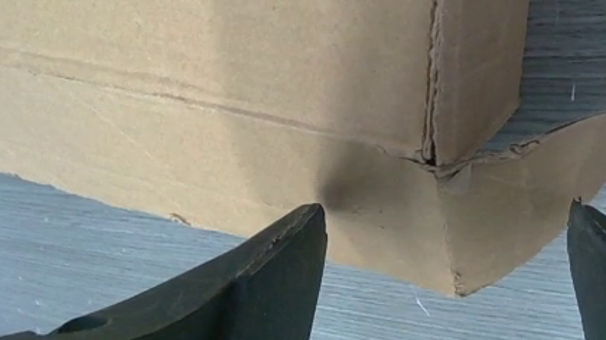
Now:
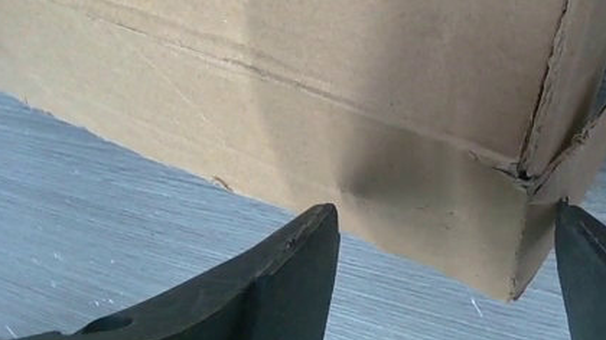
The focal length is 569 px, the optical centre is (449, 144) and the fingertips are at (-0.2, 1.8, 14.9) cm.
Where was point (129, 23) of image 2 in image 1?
[66, 74]
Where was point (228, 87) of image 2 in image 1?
[163, 120]
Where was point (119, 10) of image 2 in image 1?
[56, 63]
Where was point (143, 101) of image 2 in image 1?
[94, 148]
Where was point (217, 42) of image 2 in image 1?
[145, 79]
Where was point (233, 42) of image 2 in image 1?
[158, 77]
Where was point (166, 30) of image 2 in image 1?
[99, 75]
